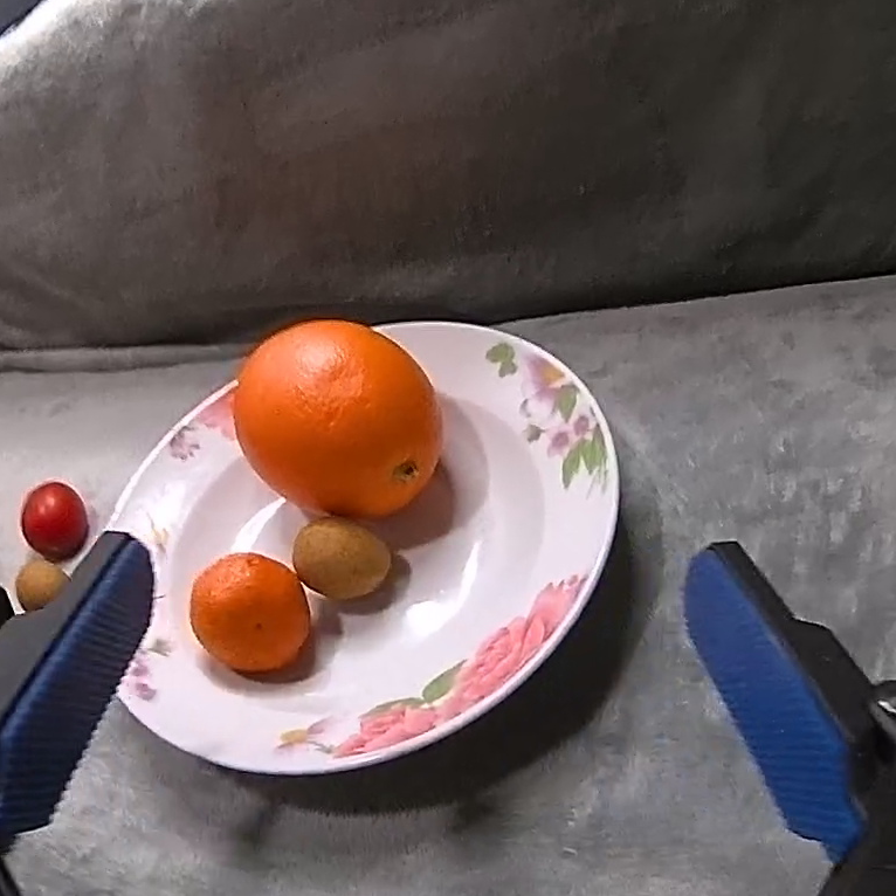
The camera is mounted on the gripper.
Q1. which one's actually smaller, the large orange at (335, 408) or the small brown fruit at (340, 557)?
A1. the small brown fruit

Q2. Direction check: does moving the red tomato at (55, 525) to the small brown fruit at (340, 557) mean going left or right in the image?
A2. right

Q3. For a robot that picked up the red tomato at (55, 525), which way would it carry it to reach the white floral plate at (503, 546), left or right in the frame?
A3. right

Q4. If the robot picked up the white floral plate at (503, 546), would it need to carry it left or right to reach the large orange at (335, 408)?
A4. left

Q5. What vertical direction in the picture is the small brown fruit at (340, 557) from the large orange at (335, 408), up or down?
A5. down

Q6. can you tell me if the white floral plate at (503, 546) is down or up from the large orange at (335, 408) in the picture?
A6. down

